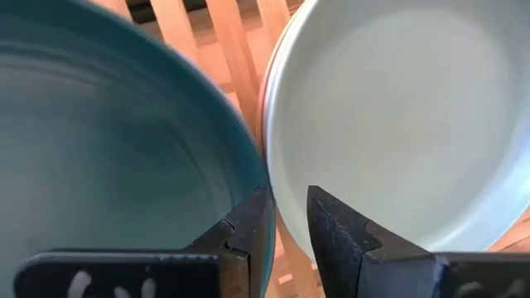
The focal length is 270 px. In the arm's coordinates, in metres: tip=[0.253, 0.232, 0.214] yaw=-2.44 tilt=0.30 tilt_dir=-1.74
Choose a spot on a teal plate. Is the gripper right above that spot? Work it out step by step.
Teal plate: at (137, 135)
Spot straight below the gripper: (278, 184)
Offset right in the image ≈ -0.063 m
Offset up in the image ≈ 0.025 m
Image right, in the arm's axes = (cos(yaw), sin(yaw)) = (cos(-2.44), sin(-2.44)) = (-0.764, -0.645)
Image up, in the arm's axes = (-sin(yaw), cos(yaw)) = (0.645, -0.764)
Move = offset right × image right + offset up × image up = -0.063 × (-0.764, -0.645) + 0.025 × (0.645, -0.764) = (0.064, 0.022) m
Goal = tip + move = (0.253, 0.232) + (0.064, 0.022) = (0.317, 0.254) m
Length of the move = √(0.064² + 0.022²) = 0.068 m
Lined up (within 0.02 m)? 0.068 ≥ 0.02, so no
